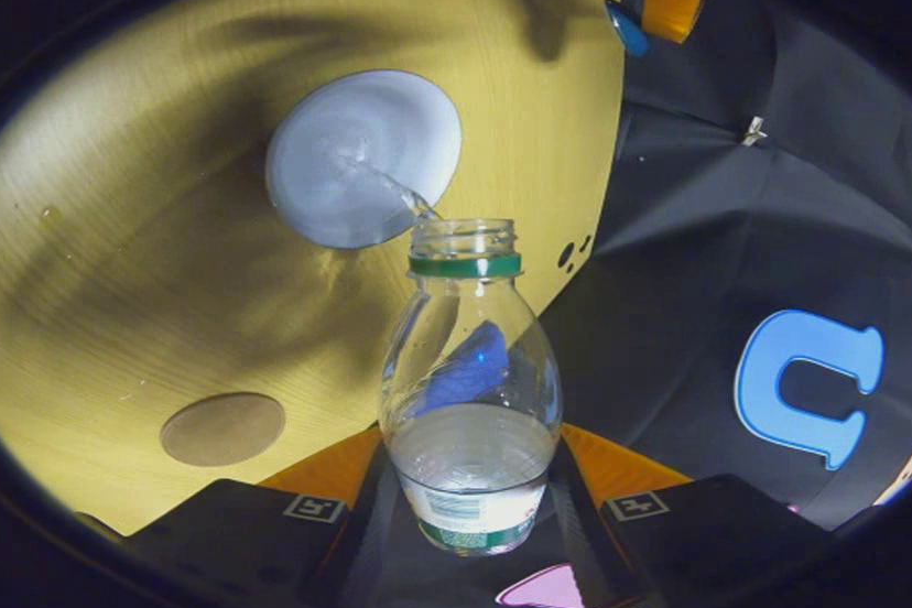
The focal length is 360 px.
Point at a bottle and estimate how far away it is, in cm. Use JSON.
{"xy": [473, 410], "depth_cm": 10.0}
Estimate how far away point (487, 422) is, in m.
0.10
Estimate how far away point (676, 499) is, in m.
0.07
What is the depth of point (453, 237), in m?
0.09
